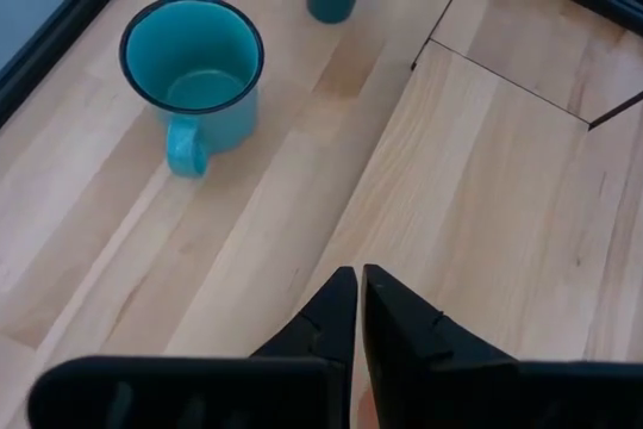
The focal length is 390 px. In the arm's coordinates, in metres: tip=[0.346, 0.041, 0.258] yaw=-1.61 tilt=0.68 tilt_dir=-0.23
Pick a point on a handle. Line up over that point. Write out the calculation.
Handle: at (186, 155)
Where the gripper would land: (291, 327)
Error right in the image ≈ -0.096 m
Error up in the image ≈ 0.132 m
Image right, in the arm's axes = (cos(yaw), sin(yaw)) = (cos(-1.61), sin(-1.61)) = (-0.039, -0.999)
Image up, in the arm's axes = (-sin(yaw), cos(yaw)) = (0.999, -0.039)
Move = error right * image right + error up * image up = -0.096 * (-0.039, -0.999) + 0.132 * (0.999, -0.039) = (0.136, 0.091) m
Target = tip + move = (0.346, 0.041) + (0.136, 0.091) = (0.482, 0.132) m
Length of the move = sqrt(0.136^2 + 0.091^2) = 0.164 m
Lined up before the move (within 0.02 m)? 0.164 >= 0.02, so no
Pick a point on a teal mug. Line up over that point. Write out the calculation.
Teal mug: at (192, 51)
Where the gripper would land: (291, 327)
Error right in the image ≈ -0.108 m
Error up in the image ≈ 0.255 m
Image right, in the arm's axes = (cos(yaw), sin(yaw)) = (cos(-1.61), sin(-1.61)) = (-0.039, -0.999)
Image up, in the arm's axes = (-sin(yaw), cos(yaw)) = (0.999, -0.039)
Move = error right * image right + error up * image up = -0.108 * (-0.039, -0.999) + 0.255 * (0.999, -0.039) = (0.259, 0.098) m
Target = tip + move = (0.346, 0.041) + (0.259, 0.098) = (0.605, 0.139) m
Length of the move = sqrt(0.259^2 + 0.098^2) = 0.277 m
Lined up before the move (within 0.02 m)? 0.277 >= 0.02, so no
